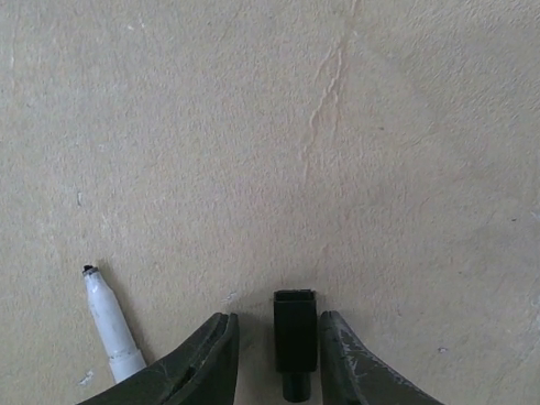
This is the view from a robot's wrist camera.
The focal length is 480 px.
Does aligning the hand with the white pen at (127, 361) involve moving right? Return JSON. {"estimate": false}
